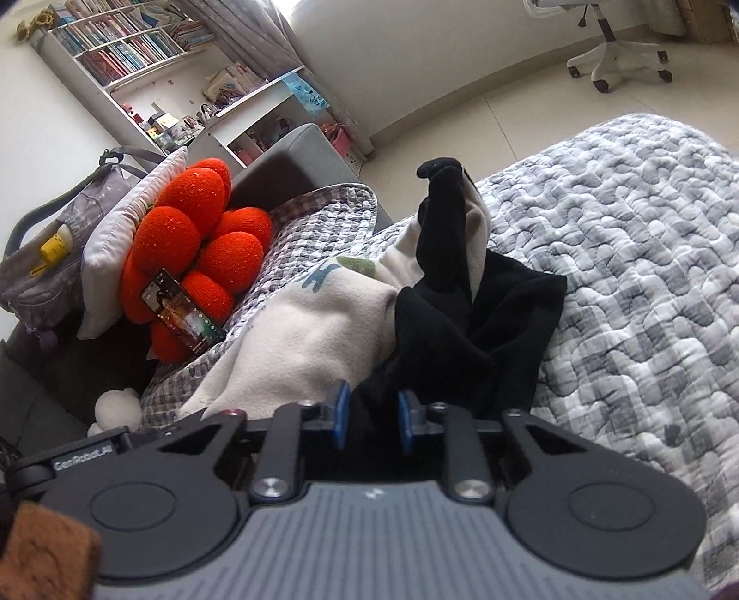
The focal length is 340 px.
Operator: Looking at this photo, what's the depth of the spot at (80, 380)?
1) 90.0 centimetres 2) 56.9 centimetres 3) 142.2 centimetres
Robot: 2
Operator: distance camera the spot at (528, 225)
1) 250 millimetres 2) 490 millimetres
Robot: 1
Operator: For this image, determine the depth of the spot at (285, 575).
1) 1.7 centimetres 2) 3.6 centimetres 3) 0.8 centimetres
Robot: 2
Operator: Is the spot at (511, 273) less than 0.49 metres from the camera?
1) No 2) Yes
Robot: 2
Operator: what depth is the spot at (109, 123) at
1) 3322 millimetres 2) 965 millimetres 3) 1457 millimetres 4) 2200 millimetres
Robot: 2
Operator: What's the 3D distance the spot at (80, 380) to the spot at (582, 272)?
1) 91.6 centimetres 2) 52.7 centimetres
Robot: 1
